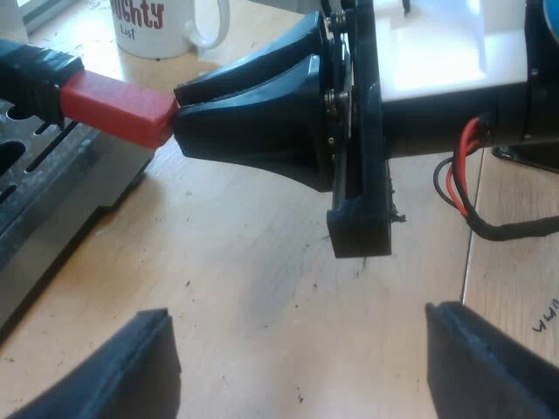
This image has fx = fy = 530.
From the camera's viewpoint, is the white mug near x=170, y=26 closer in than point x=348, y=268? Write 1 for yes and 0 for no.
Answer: 0
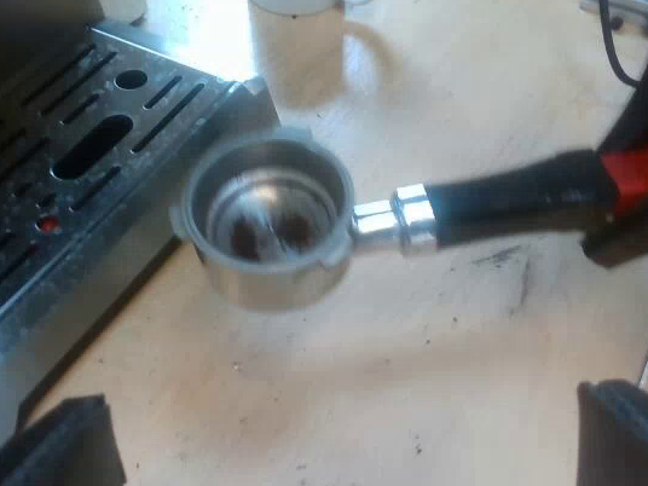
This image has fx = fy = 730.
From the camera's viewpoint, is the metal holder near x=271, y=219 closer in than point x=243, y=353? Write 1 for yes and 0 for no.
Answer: 1
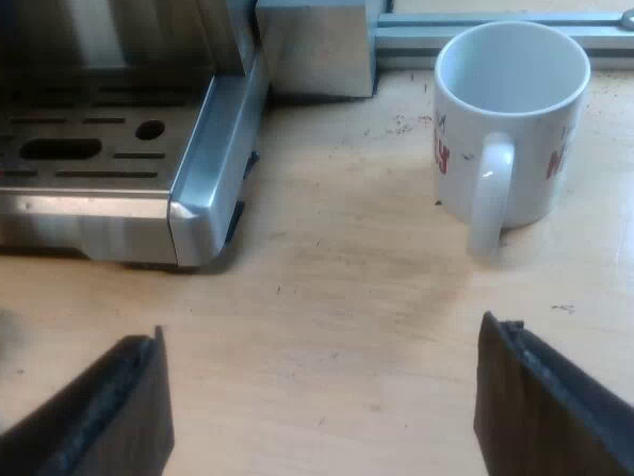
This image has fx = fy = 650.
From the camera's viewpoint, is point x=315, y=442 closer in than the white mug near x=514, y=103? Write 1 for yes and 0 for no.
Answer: 1
